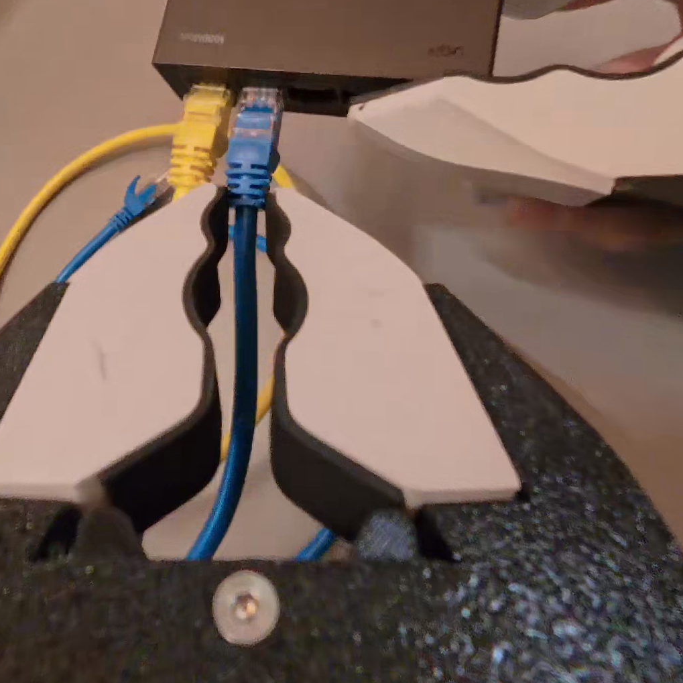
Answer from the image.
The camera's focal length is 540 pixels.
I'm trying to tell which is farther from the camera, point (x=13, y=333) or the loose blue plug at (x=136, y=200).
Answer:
The loose blue plug at (x=136, y=200)
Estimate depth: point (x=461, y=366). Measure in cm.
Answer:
8.5 centimetres
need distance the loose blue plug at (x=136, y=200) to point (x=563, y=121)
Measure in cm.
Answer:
19.6 centimetres
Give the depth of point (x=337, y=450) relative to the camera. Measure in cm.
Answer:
7.2 centimetres
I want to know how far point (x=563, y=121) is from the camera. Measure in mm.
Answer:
113 millimetres
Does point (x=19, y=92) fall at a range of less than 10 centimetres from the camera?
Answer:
No
